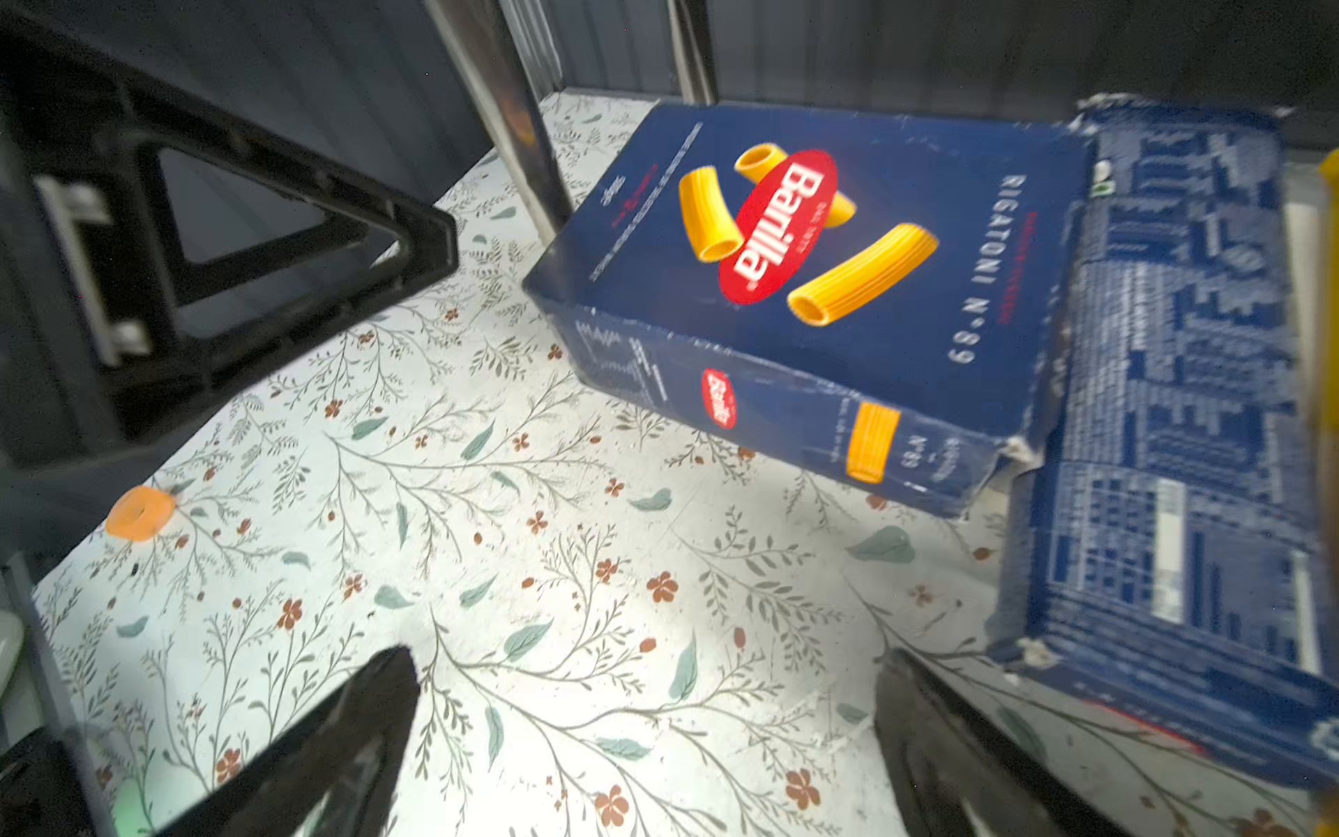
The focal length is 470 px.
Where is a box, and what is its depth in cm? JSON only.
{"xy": [890, 381], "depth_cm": 15.8}
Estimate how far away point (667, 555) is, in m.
0.278
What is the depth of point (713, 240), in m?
0.204
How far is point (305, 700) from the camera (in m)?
0.282
